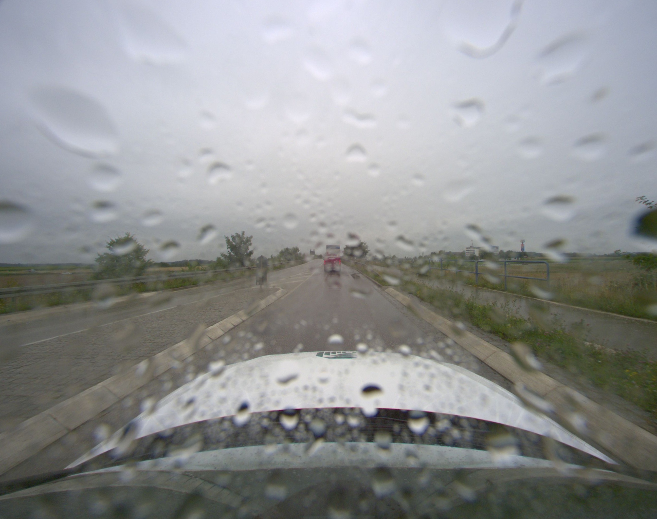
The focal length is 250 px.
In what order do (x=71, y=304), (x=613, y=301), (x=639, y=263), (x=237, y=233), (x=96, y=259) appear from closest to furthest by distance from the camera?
(x=613, y=301)
(x=639, y=263)
(x=71, y=304)
(x=96, y=259)
(x=237, y=233)

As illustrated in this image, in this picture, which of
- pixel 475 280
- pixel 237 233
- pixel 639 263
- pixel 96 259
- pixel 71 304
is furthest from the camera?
pixel 237 233

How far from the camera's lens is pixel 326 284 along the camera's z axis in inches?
1015

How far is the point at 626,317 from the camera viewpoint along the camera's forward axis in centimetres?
539

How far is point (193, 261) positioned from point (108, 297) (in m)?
9.30

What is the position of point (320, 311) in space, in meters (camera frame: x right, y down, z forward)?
(-0.37, 1.57, 7.34)

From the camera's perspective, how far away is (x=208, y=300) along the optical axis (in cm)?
849

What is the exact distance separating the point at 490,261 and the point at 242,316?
10294mm

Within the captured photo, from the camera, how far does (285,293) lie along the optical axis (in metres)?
11.0

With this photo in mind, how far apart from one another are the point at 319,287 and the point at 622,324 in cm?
1069

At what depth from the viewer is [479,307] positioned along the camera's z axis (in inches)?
239

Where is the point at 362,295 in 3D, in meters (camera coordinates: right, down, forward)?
(1.24, 1.54, 10.35)

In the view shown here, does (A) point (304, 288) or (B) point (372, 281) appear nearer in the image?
(A) point (304, 288)

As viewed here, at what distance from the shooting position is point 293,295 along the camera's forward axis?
34.7 ft

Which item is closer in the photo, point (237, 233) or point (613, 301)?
point (613, 301)

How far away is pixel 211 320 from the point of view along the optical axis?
5.59 metres

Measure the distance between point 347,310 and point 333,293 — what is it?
59.9ft

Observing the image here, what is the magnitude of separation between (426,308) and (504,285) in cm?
534

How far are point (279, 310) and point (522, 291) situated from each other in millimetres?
8601

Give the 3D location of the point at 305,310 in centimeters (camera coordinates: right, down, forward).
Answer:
(-84, 157, 751)

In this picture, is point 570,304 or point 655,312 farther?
point 570,304

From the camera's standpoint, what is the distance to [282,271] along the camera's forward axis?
98.6 ft

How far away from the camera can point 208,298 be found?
9046 millimetres
